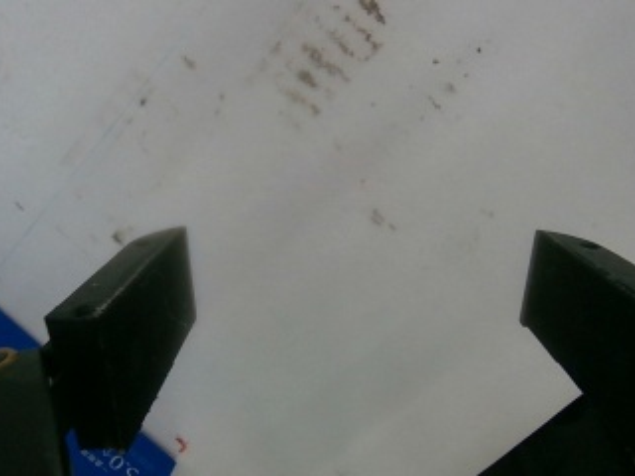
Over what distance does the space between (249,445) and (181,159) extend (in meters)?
0.177

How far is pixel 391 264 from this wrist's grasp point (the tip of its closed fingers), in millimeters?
128

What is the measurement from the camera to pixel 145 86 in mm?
219

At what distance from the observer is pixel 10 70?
0.219 metres

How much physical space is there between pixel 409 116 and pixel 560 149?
0.260 feet

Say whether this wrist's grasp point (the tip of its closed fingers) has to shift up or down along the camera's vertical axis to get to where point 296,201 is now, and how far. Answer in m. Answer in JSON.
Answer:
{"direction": "up", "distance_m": 0.026}

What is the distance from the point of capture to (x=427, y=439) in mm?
260

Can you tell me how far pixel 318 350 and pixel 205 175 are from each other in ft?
0.384

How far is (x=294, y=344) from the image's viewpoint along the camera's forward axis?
248 millimetres

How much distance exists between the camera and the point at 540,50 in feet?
0.686

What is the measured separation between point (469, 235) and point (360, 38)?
0.116m

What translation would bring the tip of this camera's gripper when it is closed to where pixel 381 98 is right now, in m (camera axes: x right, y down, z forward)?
(0.023, -0.077, 0.104)

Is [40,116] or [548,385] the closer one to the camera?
[40,116]

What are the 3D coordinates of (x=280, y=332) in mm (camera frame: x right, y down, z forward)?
(-21, 54, 247)

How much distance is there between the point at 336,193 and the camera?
0.749ft

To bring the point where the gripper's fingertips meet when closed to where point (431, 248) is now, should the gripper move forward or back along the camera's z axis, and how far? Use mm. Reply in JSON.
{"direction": "forward", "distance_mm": 121}

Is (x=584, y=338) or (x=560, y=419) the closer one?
(x=584, y=338)

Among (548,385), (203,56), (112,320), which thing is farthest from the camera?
(548,385)

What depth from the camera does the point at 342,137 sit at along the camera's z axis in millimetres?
222

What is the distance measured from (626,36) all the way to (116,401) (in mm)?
259

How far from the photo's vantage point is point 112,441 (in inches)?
2.86

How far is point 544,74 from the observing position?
0.694ft

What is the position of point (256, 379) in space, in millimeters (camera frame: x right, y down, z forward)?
(-36, 84, 255)

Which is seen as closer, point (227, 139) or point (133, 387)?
point (133, 387)

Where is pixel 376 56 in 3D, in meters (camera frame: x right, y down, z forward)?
(0.029, -0.090, 0.212)

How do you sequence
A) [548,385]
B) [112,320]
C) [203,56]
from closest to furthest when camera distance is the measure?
[112,320] < [203,56] < [548,385]

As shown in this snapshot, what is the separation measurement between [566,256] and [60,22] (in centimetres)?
24.7
